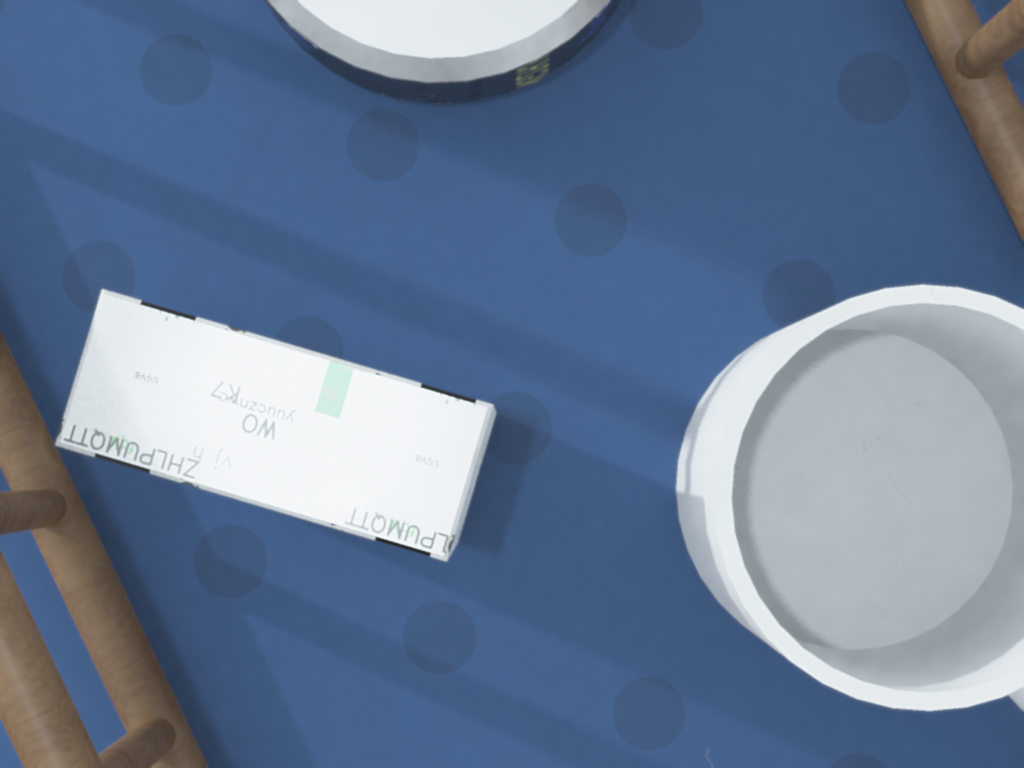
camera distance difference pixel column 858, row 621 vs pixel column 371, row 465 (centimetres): 7.5
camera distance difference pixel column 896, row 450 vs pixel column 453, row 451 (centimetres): 7.6
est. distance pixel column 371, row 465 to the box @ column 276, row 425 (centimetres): 1.8
